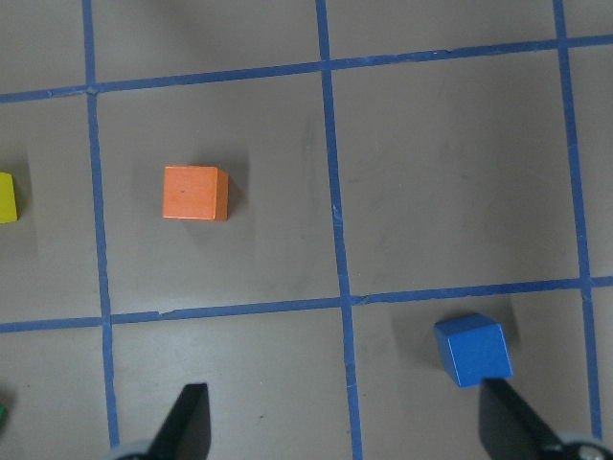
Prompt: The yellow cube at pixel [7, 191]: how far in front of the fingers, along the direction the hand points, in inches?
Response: Approx. 11.5 inches

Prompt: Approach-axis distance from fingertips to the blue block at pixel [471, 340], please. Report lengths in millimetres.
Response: Approx. 229 millimetres

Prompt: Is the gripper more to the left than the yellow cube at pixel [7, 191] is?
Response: No

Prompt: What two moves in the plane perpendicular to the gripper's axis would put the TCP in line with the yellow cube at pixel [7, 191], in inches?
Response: 12.5 inches left, then 2.8 inches up

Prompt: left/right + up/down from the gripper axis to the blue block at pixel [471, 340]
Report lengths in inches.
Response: 5.2 inches right, then 2.4 inches down

